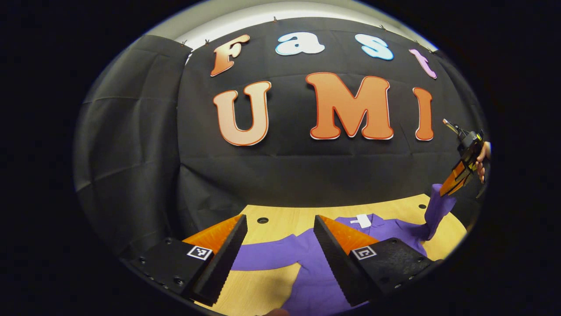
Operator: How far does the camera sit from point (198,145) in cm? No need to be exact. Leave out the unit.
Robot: 78
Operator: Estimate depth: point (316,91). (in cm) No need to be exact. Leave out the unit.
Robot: 52
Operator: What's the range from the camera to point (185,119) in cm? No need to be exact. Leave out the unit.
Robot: 75
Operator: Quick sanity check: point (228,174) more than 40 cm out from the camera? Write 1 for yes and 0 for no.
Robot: 1
